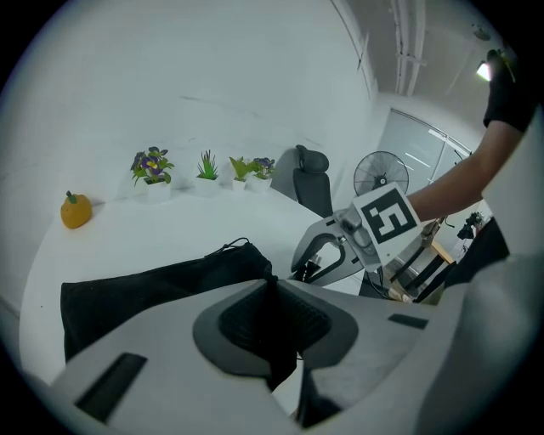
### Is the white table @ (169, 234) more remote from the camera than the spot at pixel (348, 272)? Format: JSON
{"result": true}

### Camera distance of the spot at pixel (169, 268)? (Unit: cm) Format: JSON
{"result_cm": 18.2}

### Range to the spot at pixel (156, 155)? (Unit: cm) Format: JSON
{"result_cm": 26.5}

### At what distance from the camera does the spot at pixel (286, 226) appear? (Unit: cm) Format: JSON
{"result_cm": 39.6}

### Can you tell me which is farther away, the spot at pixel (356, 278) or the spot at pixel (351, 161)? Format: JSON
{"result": "spot at pixel (351, 161)"}

